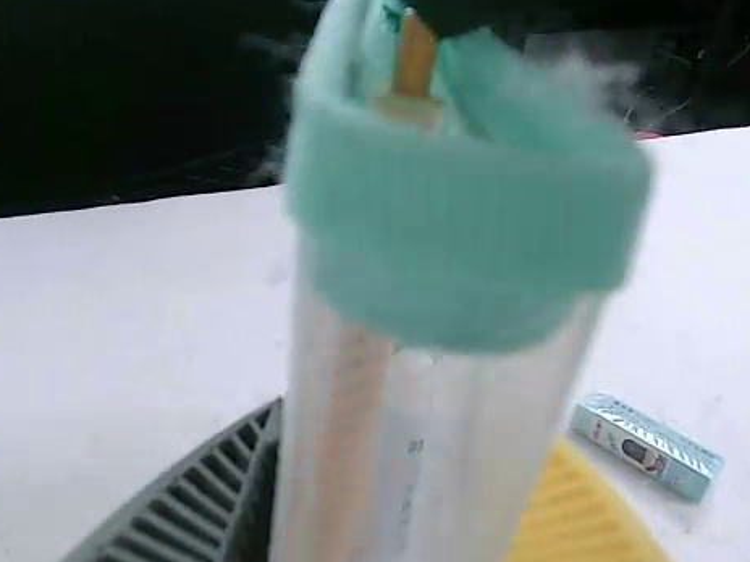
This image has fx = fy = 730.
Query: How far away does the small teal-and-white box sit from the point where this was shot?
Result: Roughly 29.7 centimetres from the viewpoint.
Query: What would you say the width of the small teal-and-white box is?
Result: I'd put it at 2.1 centimetres.
